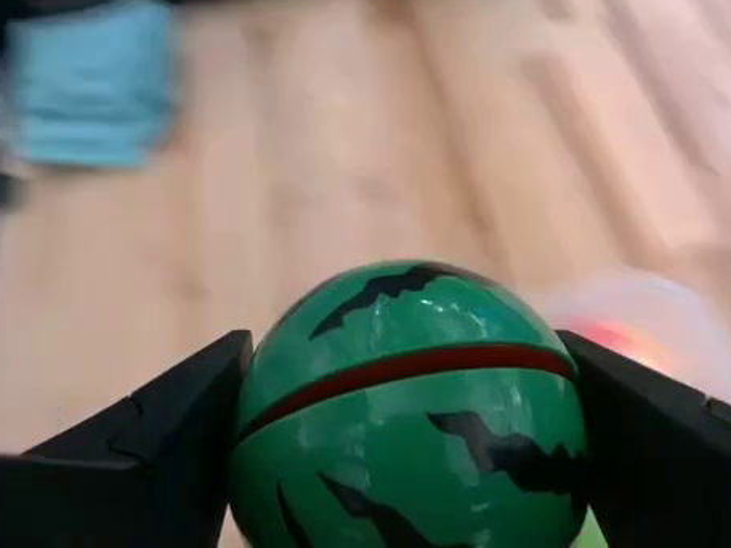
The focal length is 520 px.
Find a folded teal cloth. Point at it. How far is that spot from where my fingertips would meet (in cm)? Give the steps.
Where the fingertips would meet: at (412, 352), depth ≈ 10.9 cm
Folded teal cloth: at (93, 84), depth ≈ 37.9 cm
Ahead = object depth - fingertip depth = 37.9 - 10.9 = 27.0 cm
Right of the fingertips ≈ -20.6 cm
Down from the fingertips ≈ -14.9 cm
Total distance = √(ahead² + right² + down²) = √(27.0² + (-20.6)² + (-14.9)²) = 37.1 cm
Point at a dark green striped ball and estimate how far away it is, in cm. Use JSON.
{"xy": [412, 404], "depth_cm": 7.1}
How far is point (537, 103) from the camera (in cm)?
36.7
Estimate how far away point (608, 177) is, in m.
0.335
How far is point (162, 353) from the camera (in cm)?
30.5
